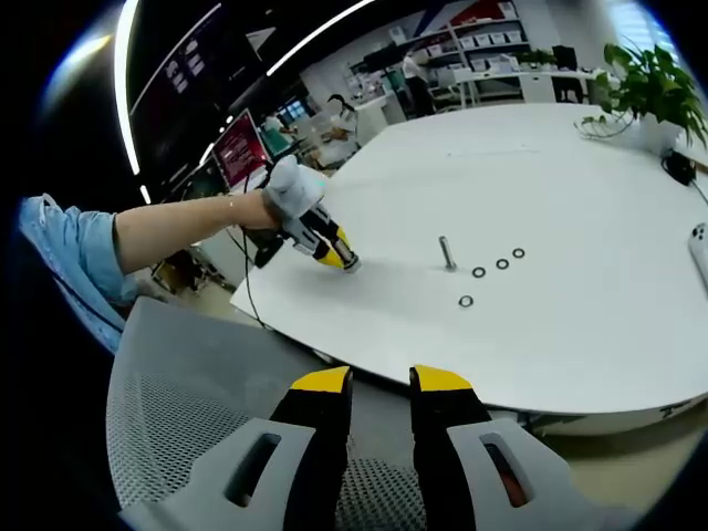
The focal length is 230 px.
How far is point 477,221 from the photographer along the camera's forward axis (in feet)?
1.226

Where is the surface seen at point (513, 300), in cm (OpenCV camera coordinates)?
(18.2, 4.6, 25.1)

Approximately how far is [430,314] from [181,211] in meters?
0.386

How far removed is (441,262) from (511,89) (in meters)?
4.789

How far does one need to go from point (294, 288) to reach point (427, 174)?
0.433m

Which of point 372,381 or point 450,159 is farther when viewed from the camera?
point 450,159

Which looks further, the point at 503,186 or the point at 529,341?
the point at 503,186

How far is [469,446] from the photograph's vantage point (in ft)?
0.154

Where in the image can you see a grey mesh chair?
(188, 376)

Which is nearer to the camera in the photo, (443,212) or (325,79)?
(443,212)

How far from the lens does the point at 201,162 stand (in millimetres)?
3719

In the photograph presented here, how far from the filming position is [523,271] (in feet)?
0.883

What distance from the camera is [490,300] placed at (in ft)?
0.881

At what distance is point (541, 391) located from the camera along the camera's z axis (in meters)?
0.163

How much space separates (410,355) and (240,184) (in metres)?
0.962

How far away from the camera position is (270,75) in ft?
11.324

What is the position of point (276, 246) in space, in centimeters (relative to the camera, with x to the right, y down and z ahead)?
(-27.8, -5.4, 66.0)

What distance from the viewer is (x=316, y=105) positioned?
4.279 m
